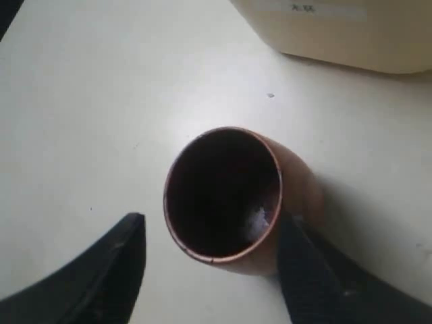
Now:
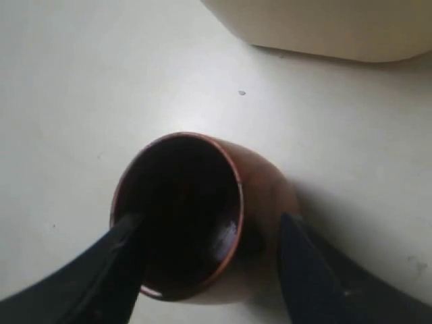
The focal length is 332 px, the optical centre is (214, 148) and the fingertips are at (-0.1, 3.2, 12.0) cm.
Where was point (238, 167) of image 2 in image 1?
[278, 157]
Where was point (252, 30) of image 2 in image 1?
[282, 39]
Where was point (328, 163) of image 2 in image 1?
[347, 160]
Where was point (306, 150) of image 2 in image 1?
[328, 148]
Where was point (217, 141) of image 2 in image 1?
[259, 135]
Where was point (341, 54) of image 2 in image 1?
[361, 65]
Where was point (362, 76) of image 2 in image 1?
[379, 85]
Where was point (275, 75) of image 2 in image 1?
[301, 81]
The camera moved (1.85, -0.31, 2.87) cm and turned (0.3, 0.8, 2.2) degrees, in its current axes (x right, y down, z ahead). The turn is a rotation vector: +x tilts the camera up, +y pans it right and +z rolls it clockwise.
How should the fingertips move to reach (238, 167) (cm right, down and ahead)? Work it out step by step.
In image 1: (278, 157)
Lens distortion: small
With the camera's turn undone = (278, 157) rotated by (-0.3, -0.8, -2.2) degrees = (274, 156)
Shift in x = 274 − 238 = 36 px
Pixels from centre = 274 − 214 = 60 px
Depth = (focal length × move right − pixels from centre × move ahead) ÷ shift = (332 × 1.85 − 60 × 2.87) ÷ 36 = (614.2 − 172.2) ÷ 36 = 442 ÷ 36 = 12.3 cm
Right of the camera = (x − centre x) × depth ÷ focal length = (238 − 214) × 12.3 ÷ 332 = 0.9 cm
Down from the camera = (y − centre y) × depth ÷ focal length = (167 − 148) × 12.3 ÷ 332 = 0.7 cm
From the fingertips = (right, down, depth) − fingertips = (0.9, 0.7, 12.3) − (-0.1, 3.2, 12.0) = (1.0, -2.5, 0.3) cm
Would closing now pinch that exact spot? no
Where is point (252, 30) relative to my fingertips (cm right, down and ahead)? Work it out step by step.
In image 1: (282, 39)
Lens distortion: small
With the camera's turn undone = (282, 39) rotated by (-0.3, -0.8, -2.2) degrees = (273, 39)
Shift in x = 273 − 252 = 21 px
Pixels from centre = 273 − 214 = 59 px
Depth = (focal length × move right − pixels from centre × move ahead) ÷ shift = (332 × 1.85 − 59 × 2.87) ÷ 21 = (614.2 − 169.33) ÷ 21 = 444.87 ÷ 21 = 21.2 cm
Right of the camera = (x − centre x) × depth ÷ focal length = (252 − 214) × 21.2 ÷ 332 = 2.4 cm
Down from the camera = (y − centre y) × depth ÷ focal length = (30 − 148) × 21.2 ÷ 332 = -7.5 cm
From the fingertips = (right, down, depth) − fingertips = (2.4, -7.5, 21.2) − (-0.1, 3.2, 12.0) = (2.5, -10.7, 9.2) cm
Would closing now pinch that exact spot? no
